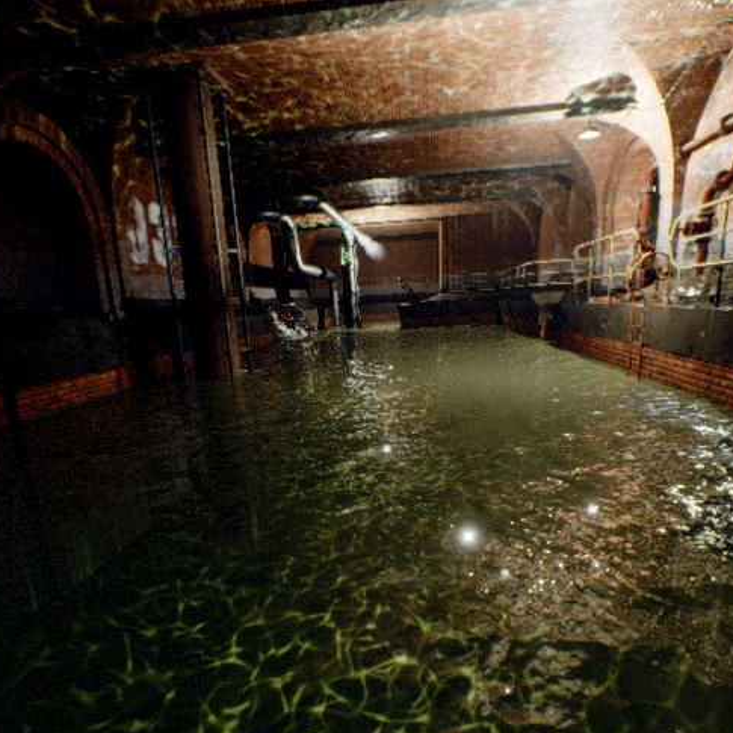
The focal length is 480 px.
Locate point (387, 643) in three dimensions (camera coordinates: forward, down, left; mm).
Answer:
(7761, 4687, -360)

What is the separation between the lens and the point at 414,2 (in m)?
7.15

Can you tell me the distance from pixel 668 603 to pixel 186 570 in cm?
855

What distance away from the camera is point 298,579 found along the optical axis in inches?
385

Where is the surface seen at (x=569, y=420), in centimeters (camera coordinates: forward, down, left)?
(1265, 149, -533)

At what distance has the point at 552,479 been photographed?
12.6 meters

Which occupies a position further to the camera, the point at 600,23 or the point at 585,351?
the point at 585,351

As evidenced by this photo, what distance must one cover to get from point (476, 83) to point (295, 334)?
14153 millimetres

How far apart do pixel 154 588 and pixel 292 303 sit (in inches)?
889

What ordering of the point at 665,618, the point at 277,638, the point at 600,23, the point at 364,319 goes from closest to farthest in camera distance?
the point at 665,618 → the point at 277,638 → the point at 600,23 → the point at 364,319

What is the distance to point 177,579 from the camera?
29.9 ft

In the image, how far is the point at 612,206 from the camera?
15.8 metres

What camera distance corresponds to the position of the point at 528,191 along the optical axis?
69.5ft

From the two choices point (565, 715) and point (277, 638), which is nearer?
point (565, 715)

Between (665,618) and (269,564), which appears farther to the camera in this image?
(269,564)

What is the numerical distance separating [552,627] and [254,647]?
4.95 meters

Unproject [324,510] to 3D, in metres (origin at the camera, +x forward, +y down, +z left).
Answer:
(13.12, 4.04, 1.17)

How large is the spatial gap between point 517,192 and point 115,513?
63.7 ft

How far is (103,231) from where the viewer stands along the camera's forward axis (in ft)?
42.4

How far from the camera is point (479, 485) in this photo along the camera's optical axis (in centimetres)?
1376

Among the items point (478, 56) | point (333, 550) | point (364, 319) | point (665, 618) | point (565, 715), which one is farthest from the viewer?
point (364, 319)

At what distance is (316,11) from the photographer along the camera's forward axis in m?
7.26

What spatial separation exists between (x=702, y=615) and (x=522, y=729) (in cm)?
293
